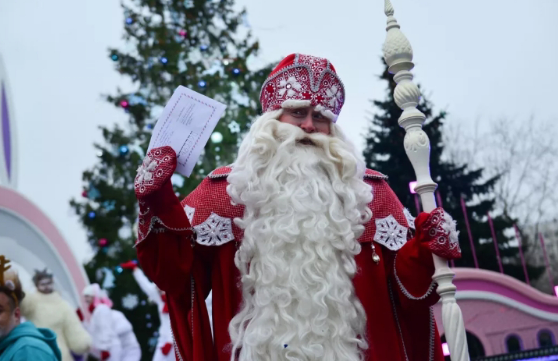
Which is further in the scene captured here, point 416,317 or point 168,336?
point 168,336

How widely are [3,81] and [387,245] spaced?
6.61 m

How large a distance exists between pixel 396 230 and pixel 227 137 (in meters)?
7.65

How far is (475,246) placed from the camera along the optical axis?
12.0 meters

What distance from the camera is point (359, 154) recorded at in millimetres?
3129

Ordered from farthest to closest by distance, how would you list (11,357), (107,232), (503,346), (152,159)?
1. (107,232)
2. (503,346)
3. (11,357)
4. (152,159)

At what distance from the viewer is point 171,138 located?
2.77 m

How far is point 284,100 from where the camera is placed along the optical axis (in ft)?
10.3

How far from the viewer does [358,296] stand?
9.30 feet

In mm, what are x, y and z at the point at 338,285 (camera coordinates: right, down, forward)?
(253, 444, 2738)

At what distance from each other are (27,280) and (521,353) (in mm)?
5559

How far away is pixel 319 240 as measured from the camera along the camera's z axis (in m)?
2.80

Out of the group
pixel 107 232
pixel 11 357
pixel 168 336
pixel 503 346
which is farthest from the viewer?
pixel 107 232

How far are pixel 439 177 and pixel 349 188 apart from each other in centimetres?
967

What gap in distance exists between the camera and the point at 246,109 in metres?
10.9

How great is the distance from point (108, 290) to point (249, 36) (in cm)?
515

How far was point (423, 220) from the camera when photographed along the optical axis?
107 inches

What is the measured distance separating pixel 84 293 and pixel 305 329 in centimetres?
599

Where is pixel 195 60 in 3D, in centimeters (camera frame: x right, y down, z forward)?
(-145, -209, 1127)

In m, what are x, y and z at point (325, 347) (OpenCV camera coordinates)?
(0.19, 0.68, 2.65)

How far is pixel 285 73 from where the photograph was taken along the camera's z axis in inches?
125

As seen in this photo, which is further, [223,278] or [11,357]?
[11,357]

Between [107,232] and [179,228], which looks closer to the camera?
[179,228]
